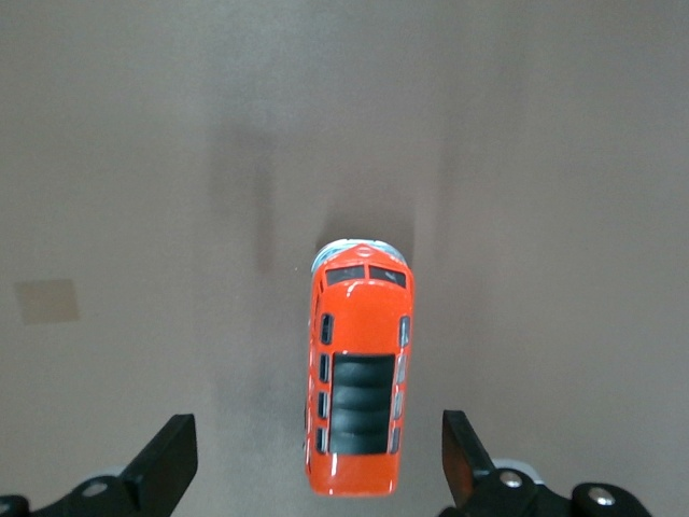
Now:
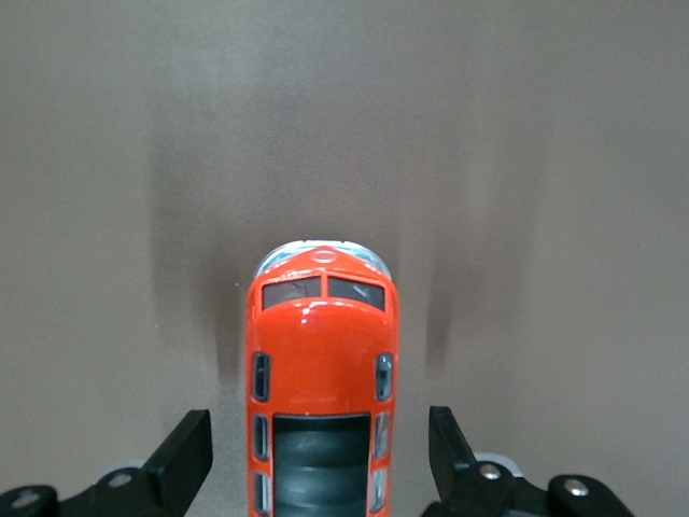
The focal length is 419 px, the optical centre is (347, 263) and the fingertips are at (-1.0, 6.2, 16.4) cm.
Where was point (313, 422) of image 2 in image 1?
[358, 358]
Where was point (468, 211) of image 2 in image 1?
[463, 219]
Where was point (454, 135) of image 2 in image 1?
[455, 166]
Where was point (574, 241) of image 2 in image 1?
[540, 244]
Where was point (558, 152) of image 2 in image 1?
[530, 179]
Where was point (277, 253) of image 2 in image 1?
[328, 248]
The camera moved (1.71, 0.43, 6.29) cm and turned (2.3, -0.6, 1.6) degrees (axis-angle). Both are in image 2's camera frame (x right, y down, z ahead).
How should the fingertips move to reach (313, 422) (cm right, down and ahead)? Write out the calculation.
Same point in image 1: (358, 358)
Lens distortion: small
With the camera's turn undone = (358, 358) rotated by (-2.3, 0.6, -1.6) degrees = (365, 375)
Parallax in x = 365 - 313 = 52 px
Pixels from centre = 365 - 347 = 18 px
Depth = (focal length * move right - pixels from centre * move ahead) / parallax = (419 * 1.71 - 18 * 6.29) / 52 = (716.49 - 113.22) / 52 = 603.27 / 52 = 11.6 cm
Right of the camera = (x - centre x) * depth / focal length = (313 - 347) * 11.6 / 419 = -0.9 cm
Down from the camera = (y - centre y) * depth / focal length = (422 - 263) * 11.6 / 419 = 4.4 cm
From the fingertips = (right, down, depth) - fingertips = (-0.9, 4.4, 11.6) - (-1.0, 6.2, 16.4) = (0.1, -1.8, -4.8) cm
Between the fingers? no
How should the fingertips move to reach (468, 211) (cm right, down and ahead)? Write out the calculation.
Same point in image 1: (463, 219)
Lens distortion: small
With the camera's turn undone = (463, 219) rotated by (-2.3, 0.6, -1.6) degrees = (466, 233)
Parallax in y = 233 - 211 = 22 px
Pixels from centre = 233 - 263 = -30 px
Depth = (focal length * move down - pixels from centre * move ahead) / parallax = (419 * 0.43 - (-30) * 6.29) / 22 = (180.17 - (-188.7)) / 22 = 368.87 / 22 = 16.8 cm
Right of the camera = (x - centre x) * depth / focal length = (468 - 347) * 16.8 / 419 = 4.9 cm
Down from the camera = (y - centre y) * depth / focal length = (211 - 263) * 16.8 / 419 = -2.1 cm
From the fingertips = (right, down, depth) - fingertips = (4.9, -2.1, 16.8) - (-1.0, 6.2, 16.4) = (5.9, -8.3, 0.4) cm
Between the fingers? no
